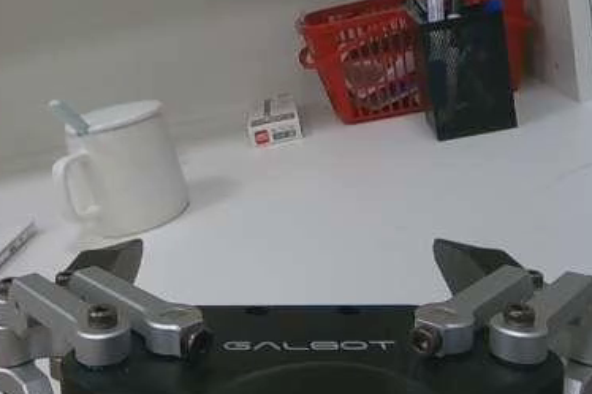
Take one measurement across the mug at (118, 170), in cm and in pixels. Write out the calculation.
Physical size ≈ 10.1 cm
Opposite edges: (56, 188), (176, 154)
Size in the image = √((176 − 56)² + (188 − 154)²) = 125 px
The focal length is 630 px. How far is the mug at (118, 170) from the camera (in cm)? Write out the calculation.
Distance from the camera = focal length × physical size ÷ size in the image = 630 × 10.1 ÷ 125 = 50.9 cm
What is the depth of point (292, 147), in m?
0.652
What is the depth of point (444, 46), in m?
0.552
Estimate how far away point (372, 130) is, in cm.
64.7
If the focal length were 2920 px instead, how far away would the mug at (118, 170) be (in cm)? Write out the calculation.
Distance from the camera = focal length × physical size ÷ size in the image = 2920 × 10.1 ÷ 125 = 235.9 cm
